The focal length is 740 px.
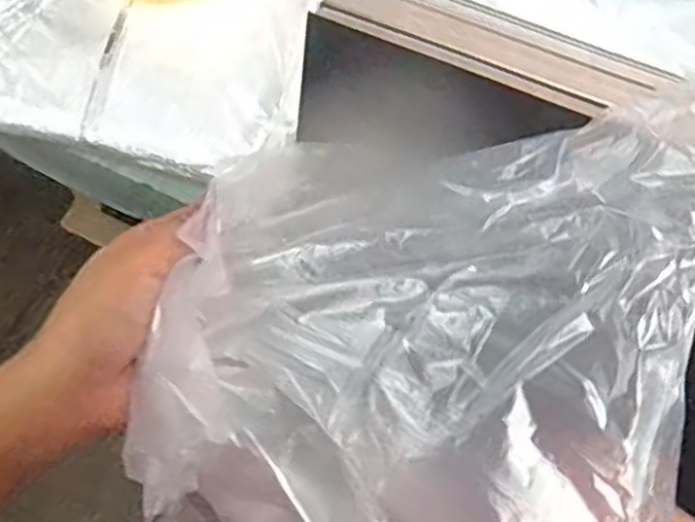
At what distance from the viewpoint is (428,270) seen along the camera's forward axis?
272mm

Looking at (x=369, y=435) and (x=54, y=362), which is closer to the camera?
(x=369, y=435)

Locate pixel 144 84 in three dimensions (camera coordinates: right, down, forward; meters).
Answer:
(-0.130, -0.117, 0.487)

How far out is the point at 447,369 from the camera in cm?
25.5

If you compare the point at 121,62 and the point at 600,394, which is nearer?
the point at 600,394

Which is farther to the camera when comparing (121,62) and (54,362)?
(121,62)

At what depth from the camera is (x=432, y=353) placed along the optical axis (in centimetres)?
26.0

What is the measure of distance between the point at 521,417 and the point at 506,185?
8.4 centimetres

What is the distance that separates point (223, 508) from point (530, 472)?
15.4 cm

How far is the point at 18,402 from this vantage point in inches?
13.18

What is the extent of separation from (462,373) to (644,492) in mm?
68

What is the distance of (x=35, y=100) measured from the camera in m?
0.496

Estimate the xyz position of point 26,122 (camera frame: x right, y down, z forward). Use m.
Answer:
(-0.206, -0.091, 0.493)

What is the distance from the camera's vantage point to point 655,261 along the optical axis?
0.228 metres

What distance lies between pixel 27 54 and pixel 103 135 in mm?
91

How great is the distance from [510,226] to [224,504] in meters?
0.180

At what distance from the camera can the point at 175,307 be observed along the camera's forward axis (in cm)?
32.2

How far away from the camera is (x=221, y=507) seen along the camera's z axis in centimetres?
34.0

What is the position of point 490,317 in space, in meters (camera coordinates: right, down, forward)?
(0.050, 0.019, 0.251)

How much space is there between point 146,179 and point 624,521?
35.7cm

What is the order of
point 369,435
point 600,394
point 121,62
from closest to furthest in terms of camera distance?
1. point 600,394
2. point 369,435
3. point 121,62

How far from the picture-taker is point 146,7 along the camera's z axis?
500 millimetres

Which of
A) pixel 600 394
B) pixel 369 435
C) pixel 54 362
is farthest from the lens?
pixel 54 362
